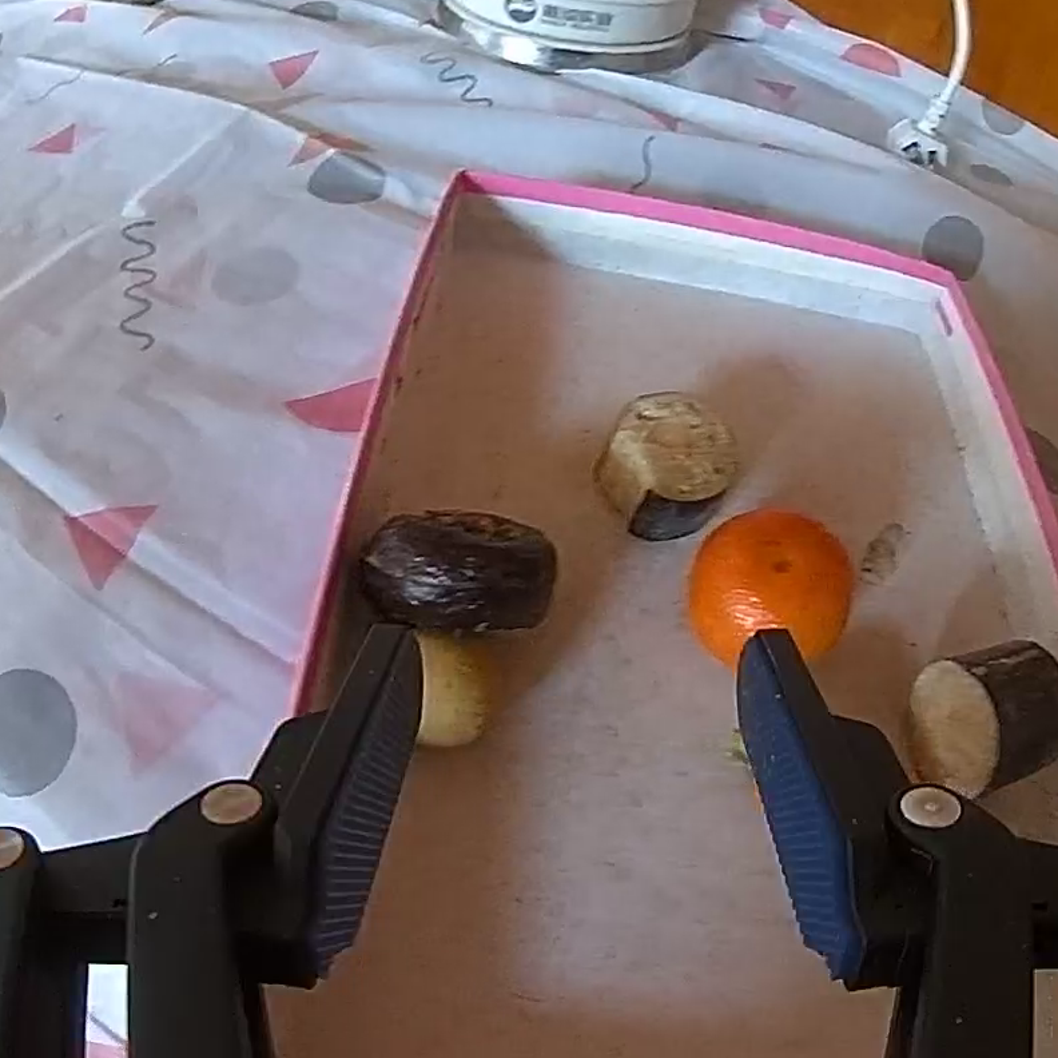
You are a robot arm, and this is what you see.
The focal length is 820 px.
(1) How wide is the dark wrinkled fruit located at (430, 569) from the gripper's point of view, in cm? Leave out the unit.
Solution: 2.5
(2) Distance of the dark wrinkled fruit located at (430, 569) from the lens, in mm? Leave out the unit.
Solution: 158
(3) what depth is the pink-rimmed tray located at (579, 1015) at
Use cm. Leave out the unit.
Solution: 13.3
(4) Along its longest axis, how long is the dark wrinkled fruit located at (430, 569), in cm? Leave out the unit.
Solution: 4.0
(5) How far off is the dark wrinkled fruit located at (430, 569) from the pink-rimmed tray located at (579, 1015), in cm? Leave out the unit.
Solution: 9.7
